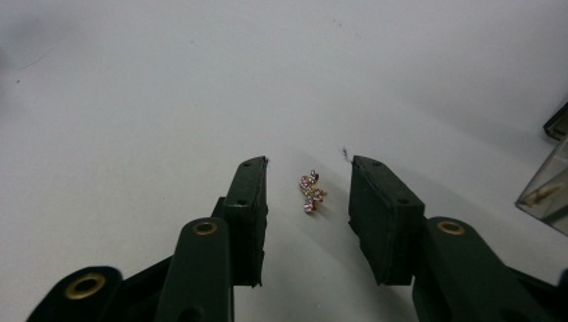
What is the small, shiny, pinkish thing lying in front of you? a small sparkly trinket
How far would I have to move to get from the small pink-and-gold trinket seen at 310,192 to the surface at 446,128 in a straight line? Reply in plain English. I get 7.0 cm.
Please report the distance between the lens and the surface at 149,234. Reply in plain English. Around 13.3 cm.
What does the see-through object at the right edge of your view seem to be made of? clear plastic
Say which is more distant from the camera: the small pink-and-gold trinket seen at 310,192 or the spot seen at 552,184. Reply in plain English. The small pink-and-gold trinket, I'd say.
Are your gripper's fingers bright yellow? No, the gripper's fingers are black.
